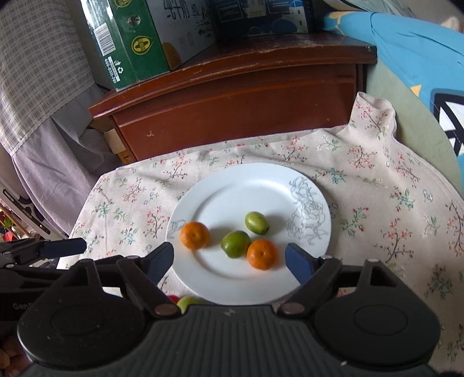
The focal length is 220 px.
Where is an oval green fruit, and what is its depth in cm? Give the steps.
Position in the image: (257, 222)
Endpoints: (245, 215), (267, 230)
Span in pixels = √((267 - 245)² + (230 - 215)²) = 27 px
Real span ≈ 3.1 cm
Distance = focal length · real span / span in pixels = 220 · 3.1 / 27 = 25.3 cm
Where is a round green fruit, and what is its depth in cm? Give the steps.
Position in the image: (235, 243)
Endpoints: (229, 257), (241, 230)
Span in pixels = √((241 - 229)² + (257 - 230)²) = 30 px
Real span ≈ 3.1 cm
Distance = focal length · real span / span in pixels = 220 · 3.1 / 30 = 22.7 cm
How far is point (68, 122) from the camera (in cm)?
43.2
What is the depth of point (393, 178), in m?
0.25
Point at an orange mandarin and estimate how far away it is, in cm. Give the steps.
Position in the image: (194, 235)
Endpoints: (189, 222), (199, 249)
Span in pixels = √((199 - 189)² + (249 - 222)²) = 29 px
Real span ≈ 3.3 cm
Distance = focal length · real span / span in pixels = 220 · 3.3 / 29 = 25.0 cm
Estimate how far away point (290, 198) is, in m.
0.27
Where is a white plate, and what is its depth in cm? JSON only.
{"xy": [220, 286], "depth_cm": 21.3}
